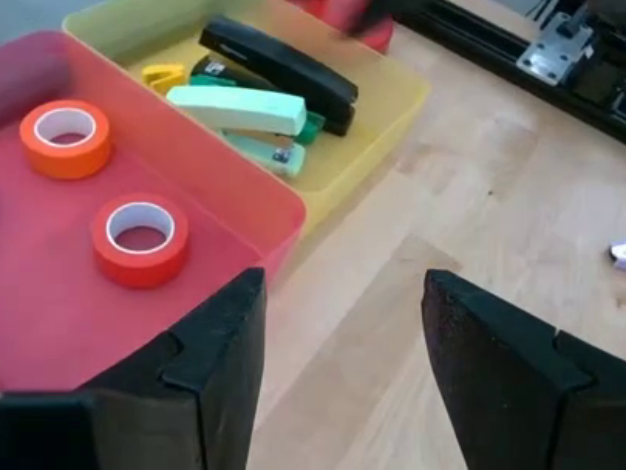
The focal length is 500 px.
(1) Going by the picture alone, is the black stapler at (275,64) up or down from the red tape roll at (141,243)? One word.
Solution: Up
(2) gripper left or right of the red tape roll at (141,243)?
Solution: Right
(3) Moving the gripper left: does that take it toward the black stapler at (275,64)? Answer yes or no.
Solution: Yes
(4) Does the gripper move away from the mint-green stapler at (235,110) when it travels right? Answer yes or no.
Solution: Yes
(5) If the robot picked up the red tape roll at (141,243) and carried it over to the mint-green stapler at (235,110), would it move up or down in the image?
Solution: Up
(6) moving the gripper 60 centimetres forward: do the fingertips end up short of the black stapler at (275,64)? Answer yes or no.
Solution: No
